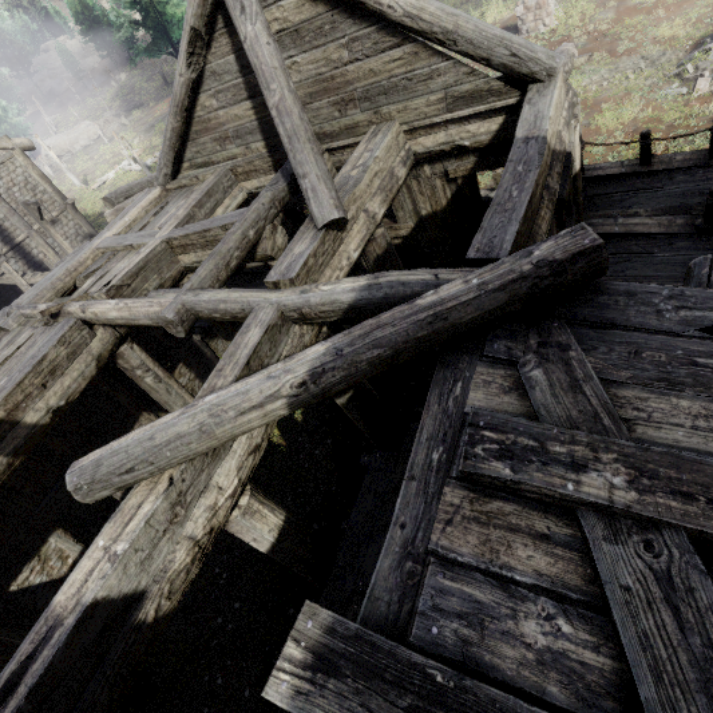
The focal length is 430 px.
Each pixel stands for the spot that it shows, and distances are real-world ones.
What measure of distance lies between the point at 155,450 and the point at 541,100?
21.1ft

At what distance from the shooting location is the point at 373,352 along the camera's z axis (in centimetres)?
339

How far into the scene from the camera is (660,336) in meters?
3.15

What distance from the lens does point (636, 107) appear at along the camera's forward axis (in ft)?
45.9

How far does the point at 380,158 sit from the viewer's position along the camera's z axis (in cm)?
703

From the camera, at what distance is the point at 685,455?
247cm

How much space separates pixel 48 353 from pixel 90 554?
423 cm

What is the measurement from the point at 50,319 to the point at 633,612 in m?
8.97

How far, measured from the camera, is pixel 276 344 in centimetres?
491

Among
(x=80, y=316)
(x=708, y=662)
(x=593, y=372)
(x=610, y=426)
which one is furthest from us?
(x=80, y=316)

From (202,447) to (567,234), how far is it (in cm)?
340

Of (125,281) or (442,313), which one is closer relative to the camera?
(442,313)

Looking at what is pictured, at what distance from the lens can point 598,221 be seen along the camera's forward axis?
8.46m

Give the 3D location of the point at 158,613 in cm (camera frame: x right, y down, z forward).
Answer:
(-169, 220, 350)

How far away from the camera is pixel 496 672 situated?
2.05 meters

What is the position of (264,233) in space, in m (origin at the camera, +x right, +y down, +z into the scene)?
(-1.52, -2.00, 7.14)

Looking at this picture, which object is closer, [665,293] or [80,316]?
[665,293]

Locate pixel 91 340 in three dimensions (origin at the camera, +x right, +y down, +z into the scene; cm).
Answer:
(-439, -25, 702)

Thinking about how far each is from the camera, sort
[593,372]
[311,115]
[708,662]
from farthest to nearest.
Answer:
1. [311,115]
2. [593,372]
3. [708,662]

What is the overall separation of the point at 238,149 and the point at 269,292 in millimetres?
5545

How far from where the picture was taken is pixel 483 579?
7.63 ft

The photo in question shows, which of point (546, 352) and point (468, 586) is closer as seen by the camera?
point (468, 586)

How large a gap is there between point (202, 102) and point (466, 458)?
902cm
